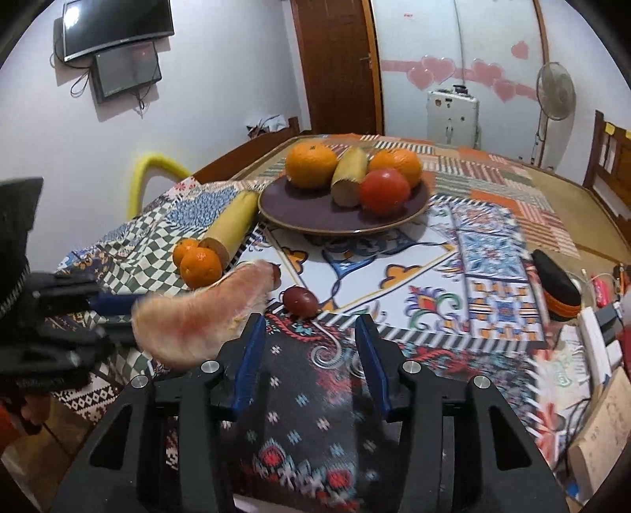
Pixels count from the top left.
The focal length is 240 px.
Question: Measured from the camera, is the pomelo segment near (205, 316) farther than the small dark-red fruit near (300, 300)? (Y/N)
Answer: N

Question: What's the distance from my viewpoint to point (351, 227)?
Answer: 22.7 centimetres or so.

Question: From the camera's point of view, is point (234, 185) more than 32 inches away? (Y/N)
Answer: N

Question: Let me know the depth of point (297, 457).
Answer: That's 9.7 centimetres.

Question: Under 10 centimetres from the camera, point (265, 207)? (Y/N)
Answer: N

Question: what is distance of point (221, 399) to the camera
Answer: I'd say 6.5 centimetres.

